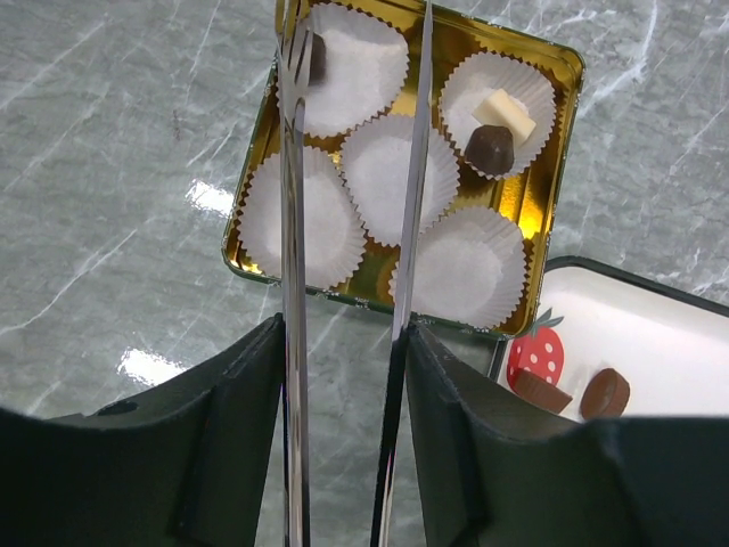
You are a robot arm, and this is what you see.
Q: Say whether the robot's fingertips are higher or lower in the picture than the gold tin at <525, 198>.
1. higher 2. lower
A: 2
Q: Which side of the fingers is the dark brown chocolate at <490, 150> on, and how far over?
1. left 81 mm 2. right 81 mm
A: 2
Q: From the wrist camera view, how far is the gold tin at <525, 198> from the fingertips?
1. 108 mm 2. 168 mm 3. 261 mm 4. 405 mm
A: 2
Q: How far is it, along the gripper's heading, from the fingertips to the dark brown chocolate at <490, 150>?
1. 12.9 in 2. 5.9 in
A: 2
